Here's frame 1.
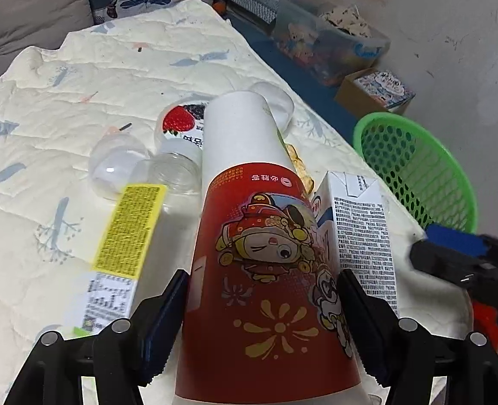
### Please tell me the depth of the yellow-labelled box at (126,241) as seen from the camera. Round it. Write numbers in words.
Five inches

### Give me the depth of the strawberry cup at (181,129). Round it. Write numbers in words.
Nine inches

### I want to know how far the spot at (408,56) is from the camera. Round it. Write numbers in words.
Thirty-one inches

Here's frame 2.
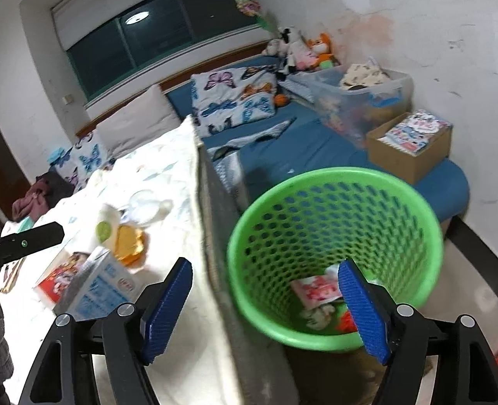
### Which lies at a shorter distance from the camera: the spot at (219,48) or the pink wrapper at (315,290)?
The pink wrapper at (315,290)

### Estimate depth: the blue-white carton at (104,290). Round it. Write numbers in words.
Eight inches

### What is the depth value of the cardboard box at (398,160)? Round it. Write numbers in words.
Twenty-five inches

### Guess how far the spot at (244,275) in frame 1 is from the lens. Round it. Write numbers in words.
Four inches

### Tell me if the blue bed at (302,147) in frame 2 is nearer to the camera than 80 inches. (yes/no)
Yes

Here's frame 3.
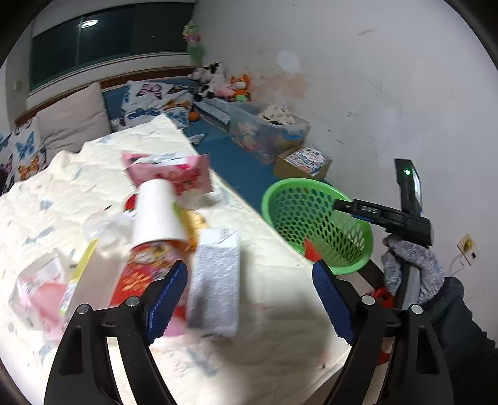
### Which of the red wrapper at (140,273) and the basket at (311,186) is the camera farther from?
The basket

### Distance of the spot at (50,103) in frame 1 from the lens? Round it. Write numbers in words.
Ten inches

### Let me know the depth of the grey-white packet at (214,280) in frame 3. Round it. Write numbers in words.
Six inches

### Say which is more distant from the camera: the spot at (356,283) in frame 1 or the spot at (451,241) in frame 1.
The spot at (451,241) in frame 1

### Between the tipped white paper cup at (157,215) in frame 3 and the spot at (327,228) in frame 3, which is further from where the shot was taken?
The spot at (327,228) in frame 3

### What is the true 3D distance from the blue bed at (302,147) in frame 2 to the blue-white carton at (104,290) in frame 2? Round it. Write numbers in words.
Thirty-six inches

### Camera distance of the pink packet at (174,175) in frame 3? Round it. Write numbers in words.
Nine inches

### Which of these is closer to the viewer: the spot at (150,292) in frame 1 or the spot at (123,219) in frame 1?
The spot at (123,219) in frame 1

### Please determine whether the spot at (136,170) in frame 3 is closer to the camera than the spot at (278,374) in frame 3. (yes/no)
No

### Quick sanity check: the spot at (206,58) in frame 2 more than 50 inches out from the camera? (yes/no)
Yes

